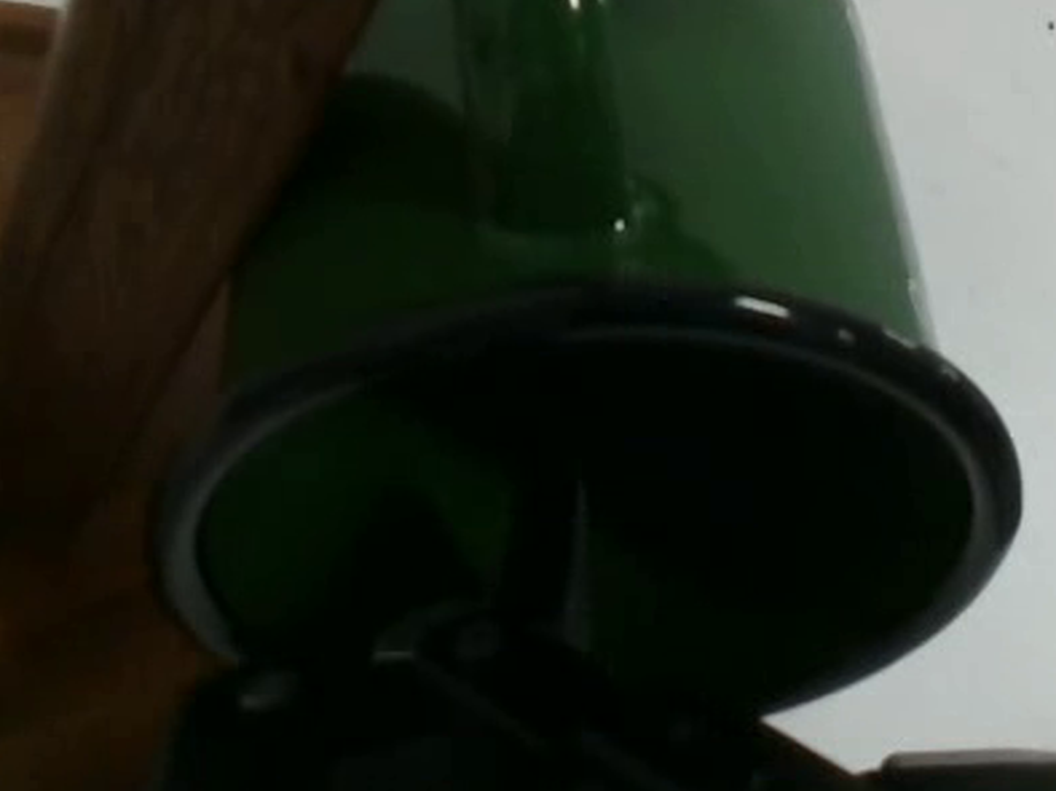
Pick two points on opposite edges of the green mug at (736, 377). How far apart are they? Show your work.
Actual span ≈ 8.4 cm
Endpoints: (311, 150), (1015, 526)
Span in the image = √((1015 - 311)² + (526 - 150)²) = 798 px
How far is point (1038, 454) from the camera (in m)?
0.34
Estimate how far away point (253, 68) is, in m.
0.15
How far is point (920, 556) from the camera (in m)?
0.18
